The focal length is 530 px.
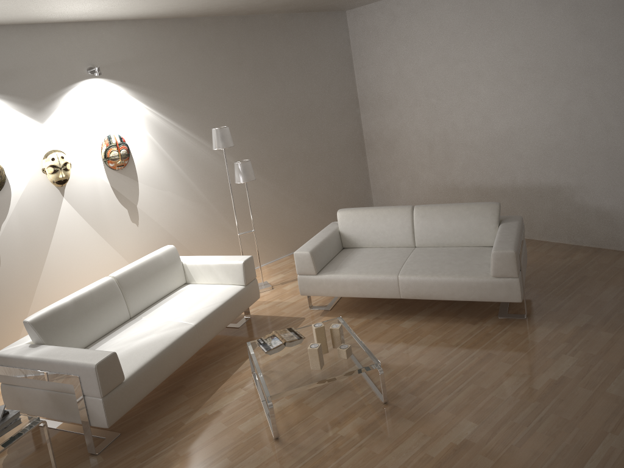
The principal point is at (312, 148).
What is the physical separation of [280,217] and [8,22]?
3.36m

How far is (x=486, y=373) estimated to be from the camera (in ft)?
10.9

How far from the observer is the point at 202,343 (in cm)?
385

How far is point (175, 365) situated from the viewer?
3575 millimetres

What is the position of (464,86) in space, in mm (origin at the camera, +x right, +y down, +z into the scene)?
(1664, -673, 5815)

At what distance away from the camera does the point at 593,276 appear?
14.6 feet

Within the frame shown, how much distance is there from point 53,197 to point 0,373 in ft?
5.37

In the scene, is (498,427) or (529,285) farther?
(529,285)

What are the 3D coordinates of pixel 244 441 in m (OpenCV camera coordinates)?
(-0.38, 1.67, 3.04)

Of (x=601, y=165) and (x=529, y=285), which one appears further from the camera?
(x=601, y=165)

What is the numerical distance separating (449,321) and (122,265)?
2.99 metres

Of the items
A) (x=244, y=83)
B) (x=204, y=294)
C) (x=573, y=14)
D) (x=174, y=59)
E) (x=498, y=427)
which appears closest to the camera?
(x=498, y=427)

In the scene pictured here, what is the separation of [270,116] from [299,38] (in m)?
1.05

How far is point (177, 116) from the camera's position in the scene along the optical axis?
5381 millimetres

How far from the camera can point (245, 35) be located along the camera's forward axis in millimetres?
5914

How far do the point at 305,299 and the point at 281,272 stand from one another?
2.86ft

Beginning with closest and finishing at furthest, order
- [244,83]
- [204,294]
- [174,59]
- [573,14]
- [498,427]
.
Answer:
[498,427] < [204,294] < [573,14] < [174,59] < [244,83]

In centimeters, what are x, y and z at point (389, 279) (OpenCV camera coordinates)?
(61, 102, 417)

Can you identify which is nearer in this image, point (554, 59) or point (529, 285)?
point (529, 285)

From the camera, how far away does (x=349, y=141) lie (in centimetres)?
694

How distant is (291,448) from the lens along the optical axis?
2916mm

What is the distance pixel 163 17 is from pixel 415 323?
3.64m

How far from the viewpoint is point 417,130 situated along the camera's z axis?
6424 millimetres
